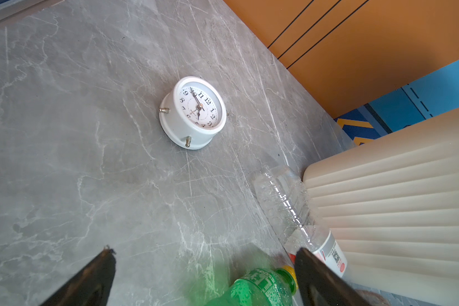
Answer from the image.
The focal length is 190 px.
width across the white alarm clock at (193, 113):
0.074 meters.
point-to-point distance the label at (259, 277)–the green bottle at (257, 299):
0.026 meters.
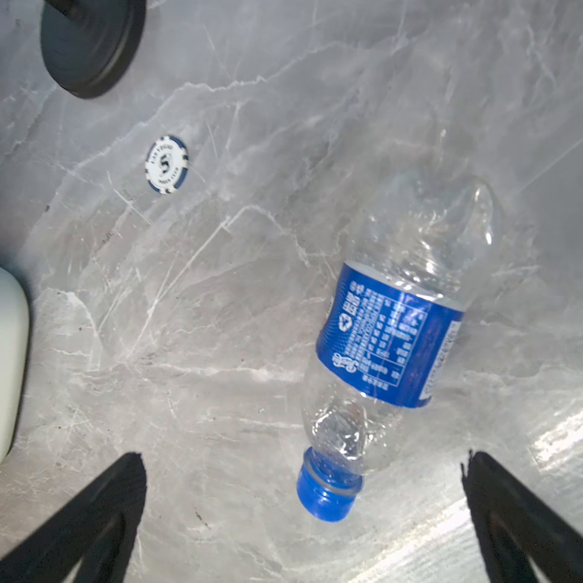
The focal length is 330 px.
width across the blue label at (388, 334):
0.049 meters.
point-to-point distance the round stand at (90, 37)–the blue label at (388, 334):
0.315 meters.
